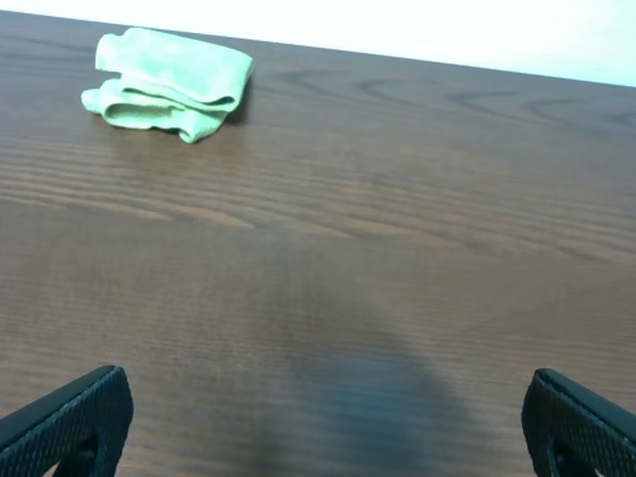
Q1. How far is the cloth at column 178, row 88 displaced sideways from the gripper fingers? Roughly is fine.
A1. It comes to 0.13 metres to the left.

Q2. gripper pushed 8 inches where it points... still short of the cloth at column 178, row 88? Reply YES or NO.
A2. YES

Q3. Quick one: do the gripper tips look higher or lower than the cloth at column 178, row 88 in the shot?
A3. The gripper tips are lower in the shot.

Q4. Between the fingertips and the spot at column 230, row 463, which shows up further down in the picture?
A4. The spot at column 230, row 463 is further down in the picture.

